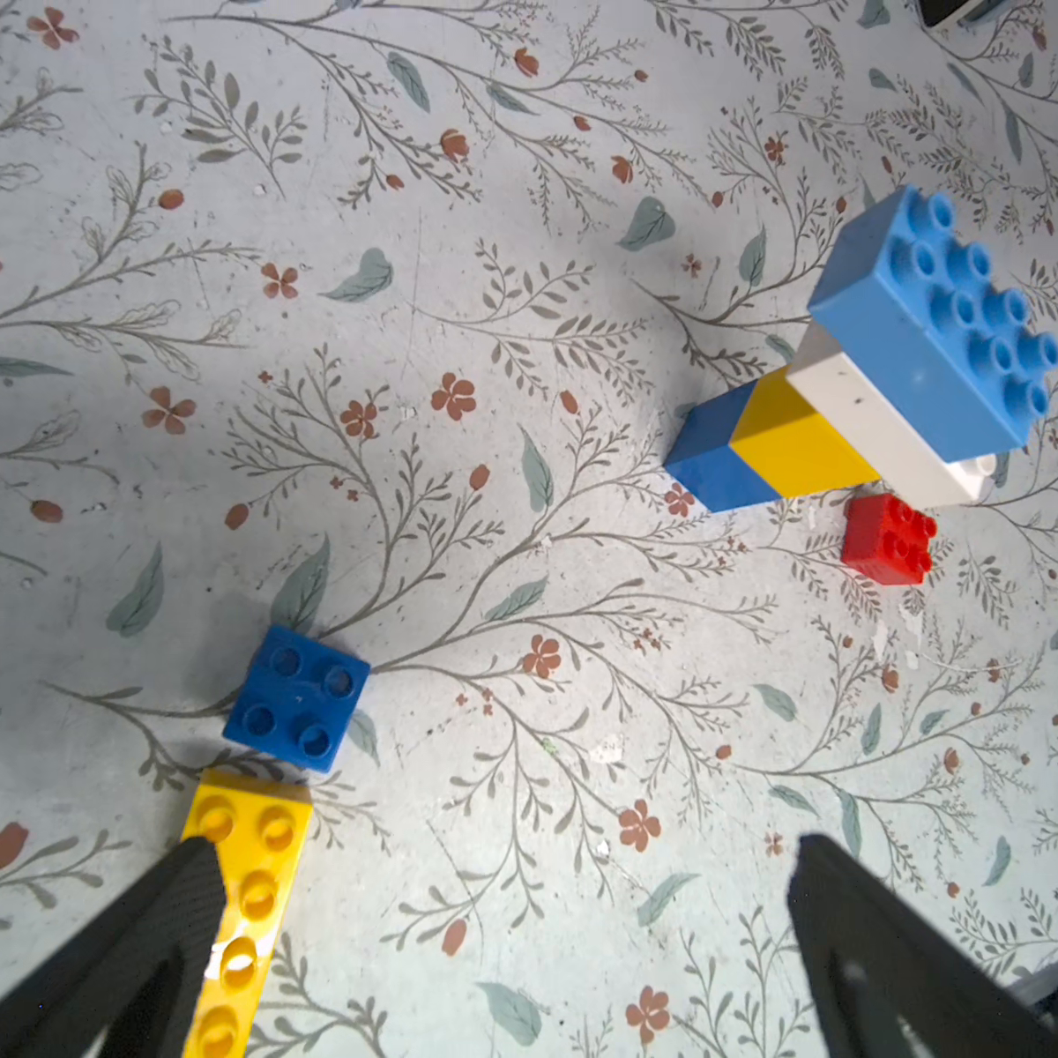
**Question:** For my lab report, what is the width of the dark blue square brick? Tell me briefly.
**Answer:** Around 3.1 centimetres, I'd say.

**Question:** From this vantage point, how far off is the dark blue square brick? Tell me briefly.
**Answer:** Somewhere near 17.2 centimetres.

